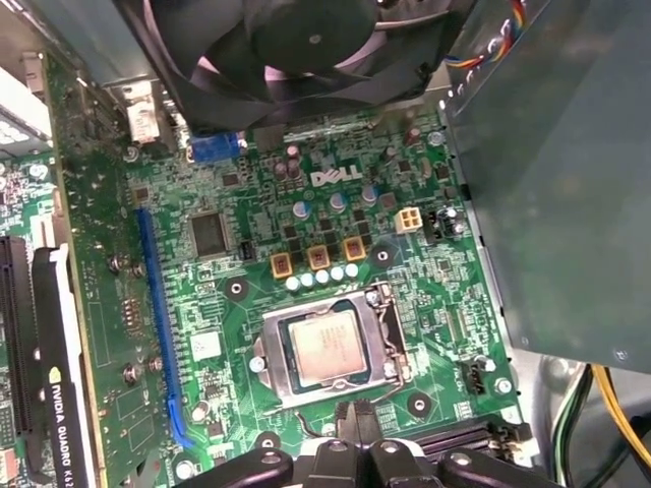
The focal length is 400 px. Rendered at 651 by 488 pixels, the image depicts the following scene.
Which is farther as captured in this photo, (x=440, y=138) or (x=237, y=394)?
(x=440, y=138)

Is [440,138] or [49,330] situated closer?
[49,330]

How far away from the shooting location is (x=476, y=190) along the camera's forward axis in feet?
0.697

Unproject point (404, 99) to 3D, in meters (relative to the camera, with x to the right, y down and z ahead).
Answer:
(0.031, -0.060, 0.160)

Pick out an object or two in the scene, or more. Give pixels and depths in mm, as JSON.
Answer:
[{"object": "black fan", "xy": [306, 42], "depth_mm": 115}]

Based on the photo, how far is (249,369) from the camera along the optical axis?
0.191 meters

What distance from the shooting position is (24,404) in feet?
0.561

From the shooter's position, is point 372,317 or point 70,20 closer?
point 70,20

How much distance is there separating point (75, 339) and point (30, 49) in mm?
99

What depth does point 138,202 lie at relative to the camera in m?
0.195

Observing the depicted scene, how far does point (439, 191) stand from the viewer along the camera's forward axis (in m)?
0.211

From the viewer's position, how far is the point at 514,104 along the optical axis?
16.6cm

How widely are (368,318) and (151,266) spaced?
105mm

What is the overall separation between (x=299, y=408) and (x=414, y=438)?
0.185 ft

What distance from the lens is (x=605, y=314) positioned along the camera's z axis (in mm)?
141

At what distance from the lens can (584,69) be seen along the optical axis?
127 mm

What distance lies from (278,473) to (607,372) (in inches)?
6.65

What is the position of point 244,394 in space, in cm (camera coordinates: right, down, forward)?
(-3.8, 6.9, 18.9)
